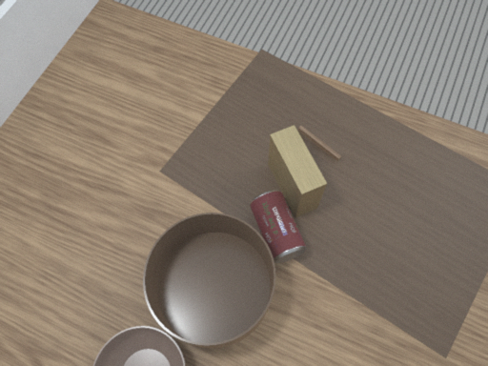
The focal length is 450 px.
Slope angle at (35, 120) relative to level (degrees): 0°
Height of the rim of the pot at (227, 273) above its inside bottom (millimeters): 98 mm
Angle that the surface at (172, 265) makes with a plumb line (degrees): 90°
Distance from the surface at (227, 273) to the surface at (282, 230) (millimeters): 133 mm
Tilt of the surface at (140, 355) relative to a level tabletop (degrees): 2°
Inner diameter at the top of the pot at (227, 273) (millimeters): 209 mm
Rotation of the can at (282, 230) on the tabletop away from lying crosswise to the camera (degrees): 69°
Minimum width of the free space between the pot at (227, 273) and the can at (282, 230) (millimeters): 7 mm
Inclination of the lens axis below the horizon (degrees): 66°
